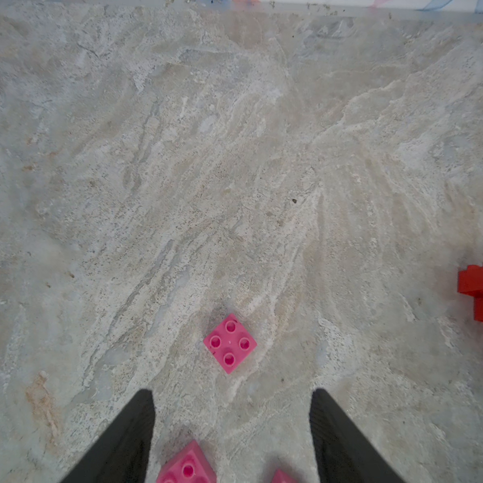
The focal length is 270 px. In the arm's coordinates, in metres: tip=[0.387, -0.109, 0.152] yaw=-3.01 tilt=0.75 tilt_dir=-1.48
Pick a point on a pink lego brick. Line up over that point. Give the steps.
Pink lego brick: pixel (229, 343)
Going straight down, the gripper lands at: (226, 362)
Offset right in the image ≈ 0.002 m
Offset up in the image ≈ 0.012 m
Image right, in the arm's axes = (cos(yaw), sin(yaw)) = (cos(-3.01), sin(-3.01)) = (-0.991, -0.131)
Image up, in the arm's axes = (-sin(yaw), cos(yaw)) = (0.131, -0.991)
Move = offset right · image right + offset up · image up = 0.002 · (-0.991, -0.131) + 0.012 · (0.131, -0.991) = (0.000, -0.012) m
Goal = tip + move = (0.387, -0.109) + (0.000, -0.012) = (0.387, -0.121) m
Length of the move = √(0.000² + (-0.012)²) = 0.012 m
Lined up before moving (within 0.02 m)? 0.012 < 0.02, so yes
